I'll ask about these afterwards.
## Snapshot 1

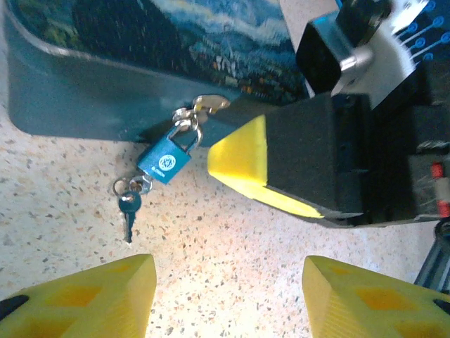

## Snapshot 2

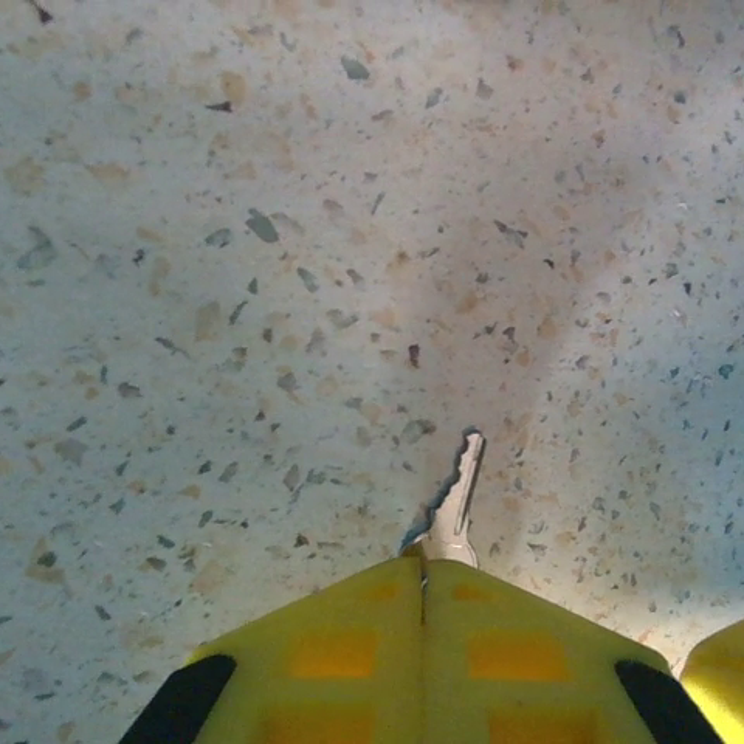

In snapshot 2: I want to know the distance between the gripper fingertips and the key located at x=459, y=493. about 1.7 cm
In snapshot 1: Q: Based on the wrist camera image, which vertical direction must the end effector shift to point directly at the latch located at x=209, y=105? up
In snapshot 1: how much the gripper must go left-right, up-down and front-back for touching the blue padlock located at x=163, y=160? 3.8 cm to the left, then 0.4 cm up, then 7.6 cm forward
